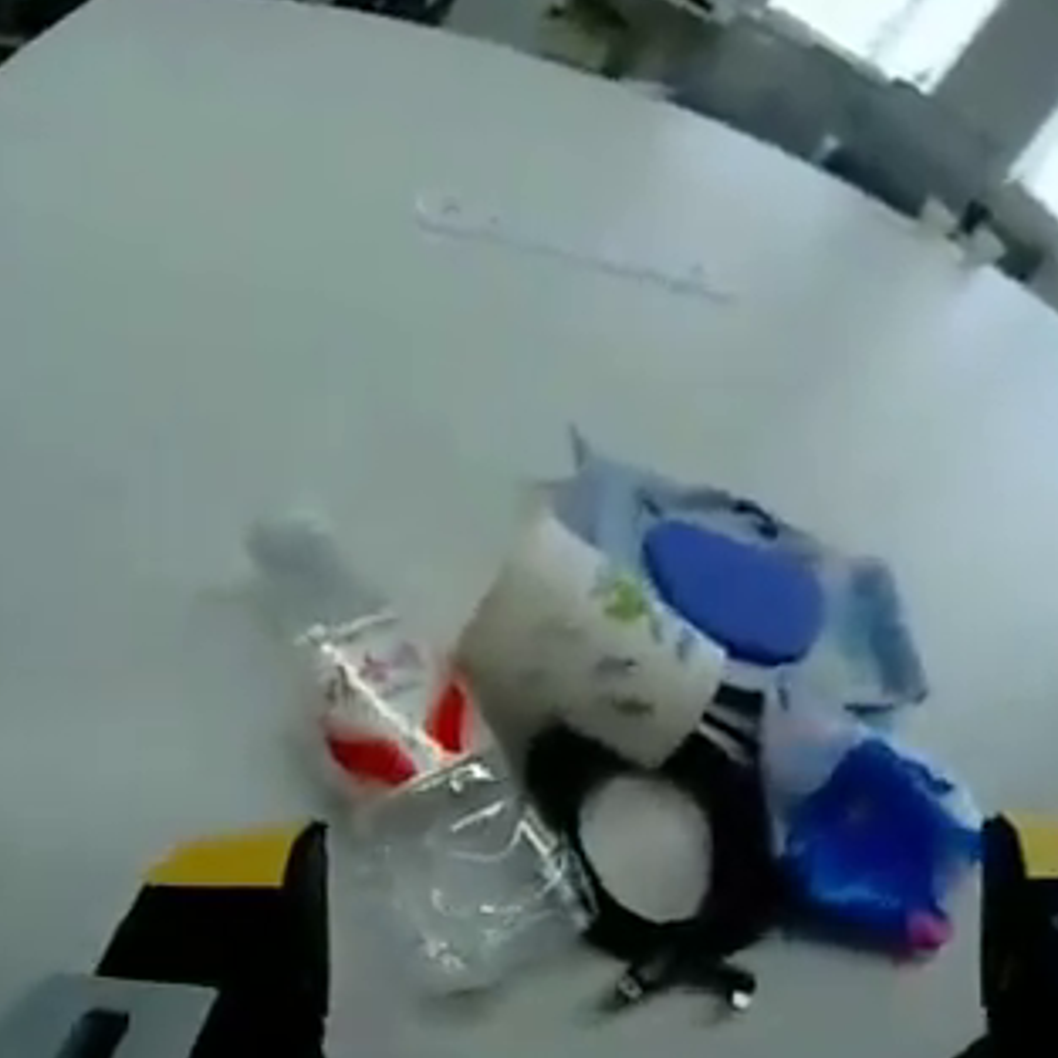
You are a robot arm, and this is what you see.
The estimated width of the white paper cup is 8.1 centimetres.
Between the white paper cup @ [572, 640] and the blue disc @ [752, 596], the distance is 15.9 centimetres.
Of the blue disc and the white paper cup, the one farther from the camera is the blue disc.
